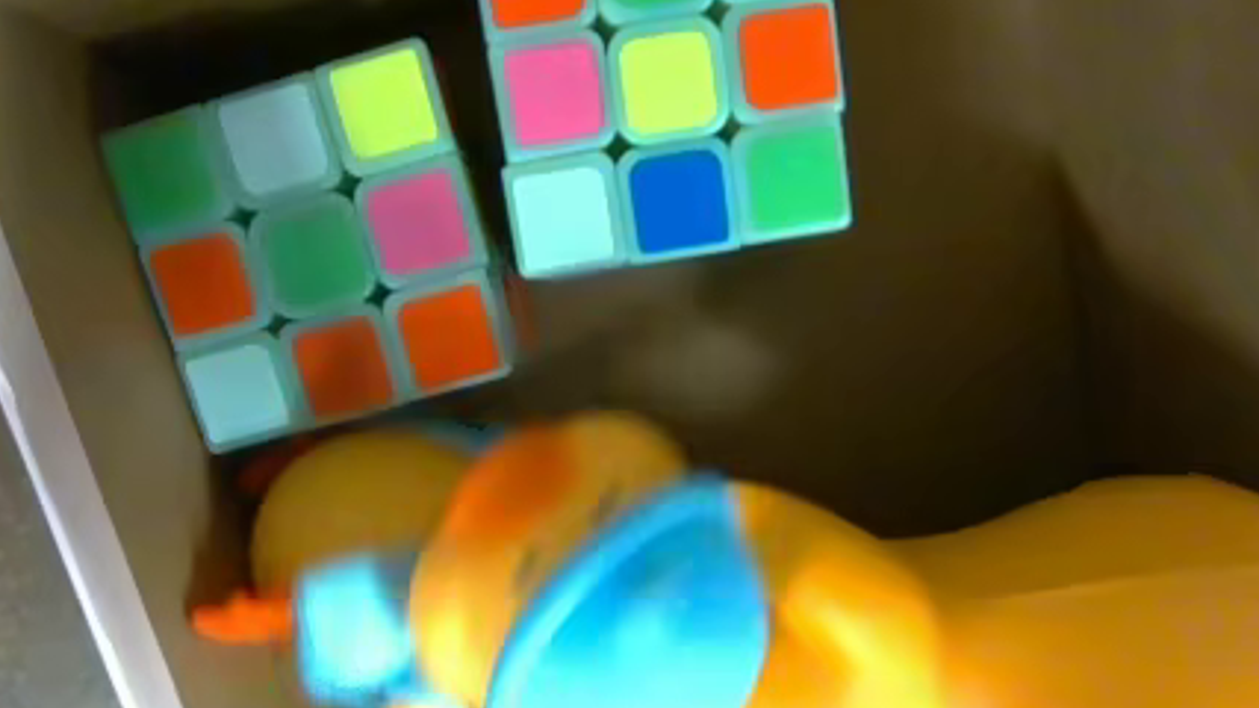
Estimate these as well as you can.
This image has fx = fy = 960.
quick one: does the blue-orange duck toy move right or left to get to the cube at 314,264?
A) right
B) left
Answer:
B) left
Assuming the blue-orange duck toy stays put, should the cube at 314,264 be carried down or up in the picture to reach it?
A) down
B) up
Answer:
A) down
